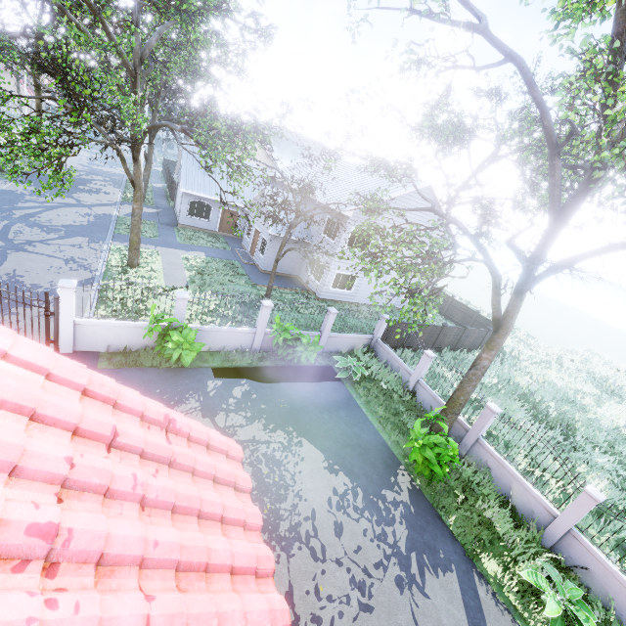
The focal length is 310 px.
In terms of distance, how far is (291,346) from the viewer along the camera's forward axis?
1354 centimetres

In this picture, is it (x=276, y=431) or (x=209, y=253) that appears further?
(x=209, y=253)

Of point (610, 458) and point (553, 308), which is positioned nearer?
point (610, 458)

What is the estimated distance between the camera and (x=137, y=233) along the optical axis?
16.6m

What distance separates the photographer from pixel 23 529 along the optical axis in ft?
6.92

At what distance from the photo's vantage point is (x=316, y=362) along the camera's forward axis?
584 inches

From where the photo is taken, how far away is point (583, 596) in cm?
852

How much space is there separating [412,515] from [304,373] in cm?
657

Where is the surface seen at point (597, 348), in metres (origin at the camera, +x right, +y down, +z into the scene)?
(35.04, 4.40, 38.59)

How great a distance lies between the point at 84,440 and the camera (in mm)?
3047

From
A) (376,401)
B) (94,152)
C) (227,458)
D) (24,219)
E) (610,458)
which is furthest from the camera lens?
(94,152)

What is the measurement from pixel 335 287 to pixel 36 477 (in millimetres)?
19722

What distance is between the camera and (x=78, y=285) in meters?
14.3

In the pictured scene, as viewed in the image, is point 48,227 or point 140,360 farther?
point 48,227

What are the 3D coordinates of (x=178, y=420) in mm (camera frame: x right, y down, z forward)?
(-1895, 1509, 4410)

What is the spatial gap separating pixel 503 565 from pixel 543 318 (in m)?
46.4

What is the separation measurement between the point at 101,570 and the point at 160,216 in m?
29.8

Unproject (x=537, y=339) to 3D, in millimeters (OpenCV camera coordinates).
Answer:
(22468, 2692, 31328)

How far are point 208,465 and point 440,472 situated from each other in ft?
26.4

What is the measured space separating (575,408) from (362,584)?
17233 mm

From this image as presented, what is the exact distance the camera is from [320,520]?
26.8 ft

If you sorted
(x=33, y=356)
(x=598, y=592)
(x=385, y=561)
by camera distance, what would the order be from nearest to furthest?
(x=33, y=356) < (x=385, y=561) < (x=598, y=592)

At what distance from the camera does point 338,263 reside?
67.8 feet
